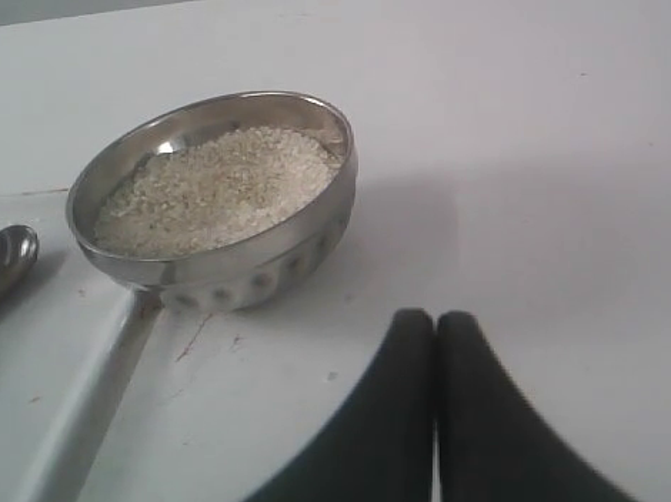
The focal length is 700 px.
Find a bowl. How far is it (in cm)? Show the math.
Position in the image: (237, 275)
Endpoints: (95, 266), (352, 138)
Size in pixels = sqrt((352 - 95)**2 + (266 - 138)**2) = 287 px
Real size ~ 13.3 cm
Distance from the camera = focal length * real size / size in pixels = 700 * 13.3 / 287 = 32.4 cm
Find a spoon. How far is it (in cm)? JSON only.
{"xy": [9, 254], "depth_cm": 40.0}
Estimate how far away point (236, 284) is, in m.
0.317
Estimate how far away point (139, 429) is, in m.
0.317
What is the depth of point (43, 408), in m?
0.333
